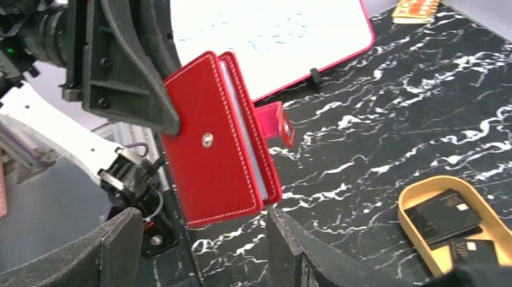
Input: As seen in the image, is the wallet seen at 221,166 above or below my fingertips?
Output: Above
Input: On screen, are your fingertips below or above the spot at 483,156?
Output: Below
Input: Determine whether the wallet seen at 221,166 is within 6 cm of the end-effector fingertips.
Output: No
